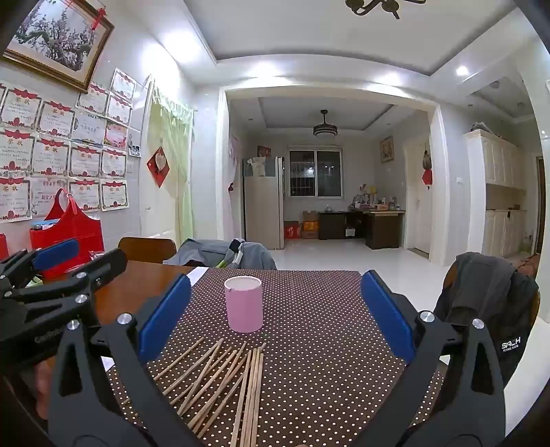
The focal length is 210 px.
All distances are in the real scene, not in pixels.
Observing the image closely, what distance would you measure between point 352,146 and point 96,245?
5.26 m

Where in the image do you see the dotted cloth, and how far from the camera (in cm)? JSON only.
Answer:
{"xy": [327, 327], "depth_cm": 41.7}

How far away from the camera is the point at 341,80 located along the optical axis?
7.337ft

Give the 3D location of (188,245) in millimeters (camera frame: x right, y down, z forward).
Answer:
(-408, 158, 956)

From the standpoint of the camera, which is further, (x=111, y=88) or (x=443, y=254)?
(x=443, y=254)

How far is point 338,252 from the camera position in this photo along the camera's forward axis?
3617mm

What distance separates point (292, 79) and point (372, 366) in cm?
277.2

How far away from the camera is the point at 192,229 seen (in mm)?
2403

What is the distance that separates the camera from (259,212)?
154.27 inches

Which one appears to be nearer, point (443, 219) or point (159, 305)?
point (159, 305)

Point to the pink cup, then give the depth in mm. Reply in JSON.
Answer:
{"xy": [243, 304], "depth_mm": 399}

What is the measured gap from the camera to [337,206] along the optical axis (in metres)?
4.98

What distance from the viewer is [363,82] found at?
7.256ft

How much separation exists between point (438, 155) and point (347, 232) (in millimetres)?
2699

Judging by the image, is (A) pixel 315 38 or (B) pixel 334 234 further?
(B) pixel 334 234

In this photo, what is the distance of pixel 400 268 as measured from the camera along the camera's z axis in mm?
2529

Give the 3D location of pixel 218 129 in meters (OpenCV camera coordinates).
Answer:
(-0.667, -0.994, 2.366)

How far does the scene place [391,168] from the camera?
3981 millimetres

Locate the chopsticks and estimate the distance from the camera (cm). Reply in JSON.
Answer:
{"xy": [223, 385], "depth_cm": 23.8}

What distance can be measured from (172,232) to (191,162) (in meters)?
0.86

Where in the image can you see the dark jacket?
(488, 303)
